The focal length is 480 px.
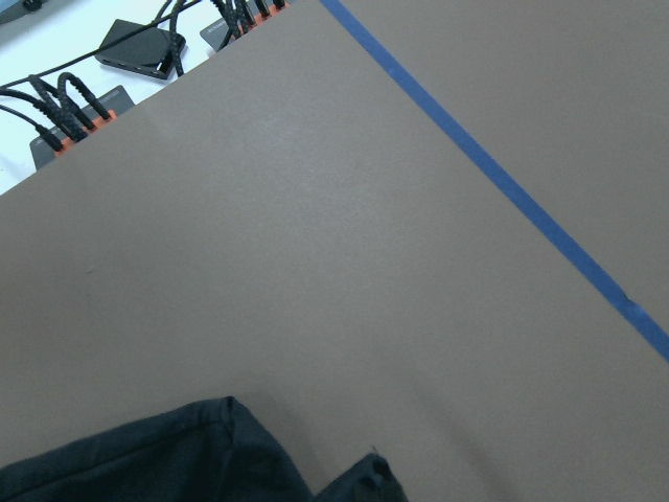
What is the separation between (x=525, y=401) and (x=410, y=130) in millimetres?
161

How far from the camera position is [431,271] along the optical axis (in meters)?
0.258

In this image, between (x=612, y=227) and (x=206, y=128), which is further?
(x=206, y=128)

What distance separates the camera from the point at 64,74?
34.7 cm

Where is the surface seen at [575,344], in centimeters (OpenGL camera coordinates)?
(11.9, -4.7, -24.0)

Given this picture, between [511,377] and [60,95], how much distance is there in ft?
1.104

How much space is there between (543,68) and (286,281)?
202mm

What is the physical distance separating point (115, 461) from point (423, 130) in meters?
0.242

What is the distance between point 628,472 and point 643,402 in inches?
1.30

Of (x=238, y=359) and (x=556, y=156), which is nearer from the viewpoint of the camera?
(x=238, y=359)

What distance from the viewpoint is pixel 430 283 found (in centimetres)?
25.6

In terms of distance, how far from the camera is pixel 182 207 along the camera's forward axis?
28.3cm

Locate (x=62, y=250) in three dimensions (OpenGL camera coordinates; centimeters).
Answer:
(-15.9, -0.1, -28.0)

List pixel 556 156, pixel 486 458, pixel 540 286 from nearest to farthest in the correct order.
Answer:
pixel 486 458
pixel 540 286
pixel 556 156

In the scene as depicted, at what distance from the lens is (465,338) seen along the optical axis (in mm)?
246

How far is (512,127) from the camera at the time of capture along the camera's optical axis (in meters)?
0.283

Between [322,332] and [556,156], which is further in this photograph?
[556,156]

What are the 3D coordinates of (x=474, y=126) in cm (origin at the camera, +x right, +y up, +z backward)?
(8.1, 7.3, -28.5)

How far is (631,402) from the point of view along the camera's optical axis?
229mm

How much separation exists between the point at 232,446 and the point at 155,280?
0.329 ft

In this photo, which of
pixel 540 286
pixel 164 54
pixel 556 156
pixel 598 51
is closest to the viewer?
pixel 540 286

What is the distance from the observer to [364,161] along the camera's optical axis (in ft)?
0.932

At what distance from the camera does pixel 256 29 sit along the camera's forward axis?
1.057 ft
